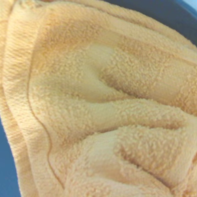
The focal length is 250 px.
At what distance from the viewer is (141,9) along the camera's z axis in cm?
16.4

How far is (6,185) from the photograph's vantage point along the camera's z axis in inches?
7.23

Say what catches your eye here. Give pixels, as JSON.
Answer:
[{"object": "towel", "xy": [105, 107]}]

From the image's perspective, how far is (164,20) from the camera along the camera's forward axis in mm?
166

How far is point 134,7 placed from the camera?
0.163m
